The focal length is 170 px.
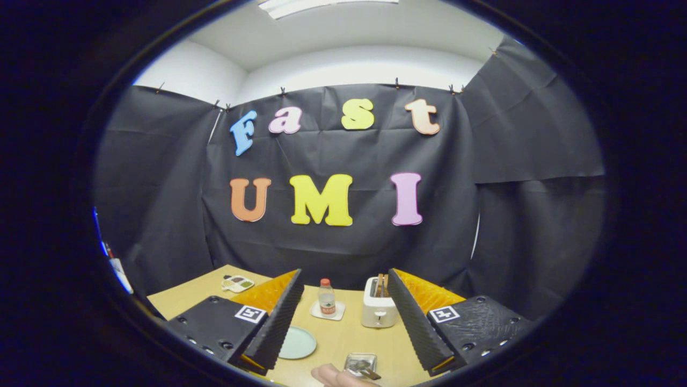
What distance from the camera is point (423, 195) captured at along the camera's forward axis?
0.842m

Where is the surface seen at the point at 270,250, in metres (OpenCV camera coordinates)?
(-0.483, 0.372, 0.943)

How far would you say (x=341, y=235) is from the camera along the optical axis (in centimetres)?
89.9

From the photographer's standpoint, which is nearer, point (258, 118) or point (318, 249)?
point (318, 249)

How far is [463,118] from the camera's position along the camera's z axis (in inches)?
31.46

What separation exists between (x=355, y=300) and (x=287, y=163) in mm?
910

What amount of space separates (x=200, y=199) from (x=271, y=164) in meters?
0.722

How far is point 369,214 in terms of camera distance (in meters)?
0.886

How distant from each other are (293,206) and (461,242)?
3.199 ft

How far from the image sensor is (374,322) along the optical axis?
42.1 centimetres

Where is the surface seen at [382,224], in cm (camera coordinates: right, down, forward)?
(17.3, 16.1, 86.7)

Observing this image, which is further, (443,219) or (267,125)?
(267,125)

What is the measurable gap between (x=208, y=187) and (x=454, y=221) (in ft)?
5.408

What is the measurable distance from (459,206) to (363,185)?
546 millimetres

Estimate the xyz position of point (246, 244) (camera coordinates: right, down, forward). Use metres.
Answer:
(-0.679, 0.359, 0.959)

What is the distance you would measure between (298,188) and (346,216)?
1.059 ft

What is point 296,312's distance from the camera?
541mm

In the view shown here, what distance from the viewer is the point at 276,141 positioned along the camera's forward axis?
38.70 inches

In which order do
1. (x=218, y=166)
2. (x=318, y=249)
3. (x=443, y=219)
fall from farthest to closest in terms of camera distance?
1. (x=218, y=166)
2. (x=318, y=249)
3. (x=443, y=219)

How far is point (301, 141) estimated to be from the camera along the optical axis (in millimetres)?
958

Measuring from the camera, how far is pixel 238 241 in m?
0.963

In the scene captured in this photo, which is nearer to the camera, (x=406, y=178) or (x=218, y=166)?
(x=406, y=178)

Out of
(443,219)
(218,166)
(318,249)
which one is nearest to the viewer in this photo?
(443,219)
